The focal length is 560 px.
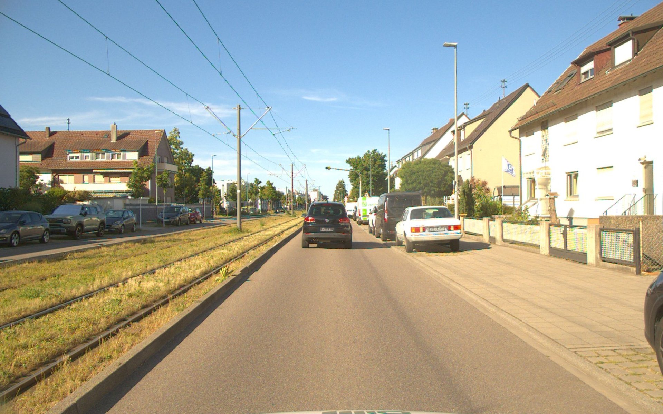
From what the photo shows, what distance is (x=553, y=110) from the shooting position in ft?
94.7

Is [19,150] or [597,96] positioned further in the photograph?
[19,150]

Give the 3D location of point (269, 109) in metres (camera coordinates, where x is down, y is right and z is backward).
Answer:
(-5.27, -3.96, -32.63)

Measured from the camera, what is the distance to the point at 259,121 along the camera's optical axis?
32680 mm

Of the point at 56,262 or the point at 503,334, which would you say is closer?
the point at 503,334

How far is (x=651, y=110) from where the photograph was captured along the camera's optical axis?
21110 mm

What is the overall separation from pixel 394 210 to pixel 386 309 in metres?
16.5

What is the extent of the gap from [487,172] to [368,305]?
130ft

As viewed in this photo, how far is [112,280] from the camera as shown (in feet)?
37.5

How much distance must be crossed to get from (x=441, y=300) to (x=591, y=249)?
6.09 m

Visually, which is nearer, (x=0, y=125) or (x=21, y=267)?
(x=21, y=267)

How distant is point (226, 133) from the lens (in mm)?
32531

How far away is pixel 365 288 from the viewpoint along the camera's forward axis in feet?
33.4

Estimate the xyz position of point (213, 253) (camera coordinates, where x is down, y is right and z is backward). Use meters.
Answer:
(1.50, -3.91, -17.64)

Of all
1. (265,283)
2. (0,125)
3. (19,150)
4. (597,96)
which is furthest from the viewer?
(19,150)

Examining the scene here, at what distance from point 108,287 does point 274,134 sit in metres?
23.1

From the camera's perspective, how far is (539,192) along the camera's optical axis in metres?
32.1

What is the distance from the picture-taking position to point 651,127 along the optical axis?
2095 centimetres

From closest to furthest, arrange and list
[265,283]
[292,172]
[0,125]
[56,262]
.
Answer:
1. [265,283]
2. [56,262]
3. [0,125]
4. [292,172]

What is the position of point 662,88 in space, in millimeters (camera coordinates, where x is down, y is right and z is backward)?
(-3994, 11817, -20245)

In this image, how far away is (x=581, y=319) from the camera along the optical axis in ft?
23.7

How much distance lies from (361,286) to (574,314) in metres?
4.13

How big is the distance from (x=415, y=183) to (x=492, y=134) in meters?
10.6
